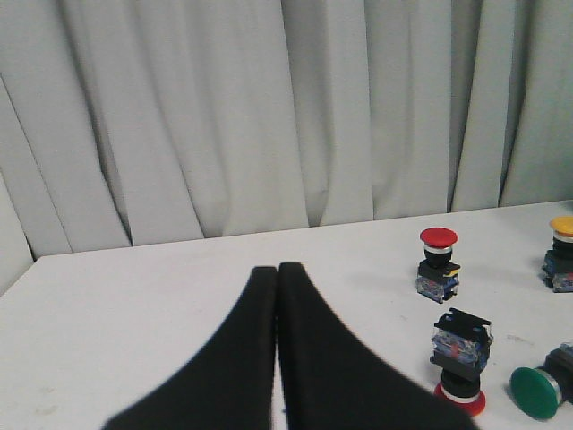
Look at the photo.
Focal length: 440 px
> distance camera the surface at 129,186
About 64.2 centimetres
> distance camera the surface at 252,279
About 11.0 centimetres
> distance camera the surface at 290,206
About 68.7 centimetres
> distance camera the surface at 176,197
About 65.7 centimetres
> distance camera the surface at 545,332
About 45.1 centimetres
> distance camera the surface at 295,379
About 7.0 centimetres
